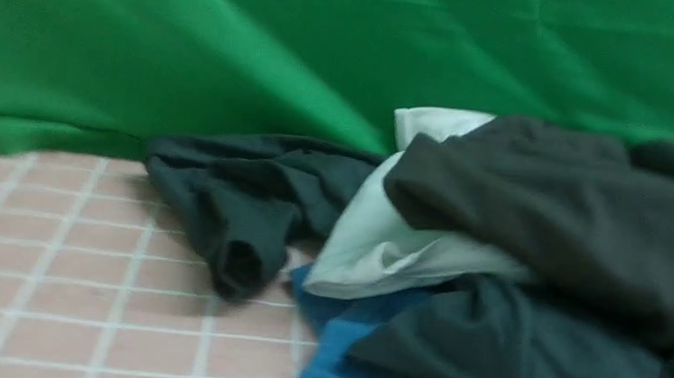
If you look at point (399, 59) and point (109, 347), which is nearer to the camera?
point (109, 347)

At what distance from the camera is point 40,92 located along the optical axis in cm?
63.1

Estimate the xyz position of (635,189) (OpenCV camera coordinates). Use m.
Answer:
(0.169, 0.000, 0.449)

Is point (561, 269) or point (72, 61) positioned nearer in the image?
point (561, 269)

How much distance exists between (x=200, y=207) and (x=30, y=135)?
172 millimetres

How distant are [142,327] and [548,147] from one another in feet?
0.95

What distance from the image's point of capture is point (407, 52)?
25.15 inches

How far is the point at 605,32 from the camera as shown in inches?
25.06

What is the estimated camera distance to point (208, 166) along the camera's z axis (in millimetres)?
583

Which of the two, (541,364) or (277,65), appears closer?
(541,364)

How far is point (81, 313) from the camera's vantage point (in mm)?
447

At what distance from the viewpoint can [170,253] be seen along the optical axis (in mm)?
521

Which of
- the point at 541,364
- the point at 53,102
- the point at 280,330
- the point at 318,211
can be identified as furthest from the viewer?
the point at 53,102

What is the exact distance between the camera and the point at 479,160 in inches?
18.70

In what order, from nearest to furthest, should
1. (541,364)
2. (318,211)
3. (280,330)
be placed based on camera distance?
(541,364)
(280,330)
(318,211)

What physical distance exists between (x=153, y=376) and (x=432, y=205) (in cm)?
16.7

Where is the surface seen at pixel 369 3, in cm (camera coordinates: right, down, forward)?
(2.5, -14.1, 62.3)

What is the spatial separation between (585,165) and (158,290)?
0.873 ft

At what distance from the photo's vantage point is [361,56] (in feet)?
2.09

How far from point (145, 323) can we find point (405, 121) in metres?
0.29

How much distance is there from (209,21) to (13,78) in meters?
0.15

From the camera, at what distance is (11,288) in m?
0.46

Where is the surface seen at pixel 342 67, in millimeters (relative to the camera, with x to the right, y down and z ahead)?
(5, -95, 642)
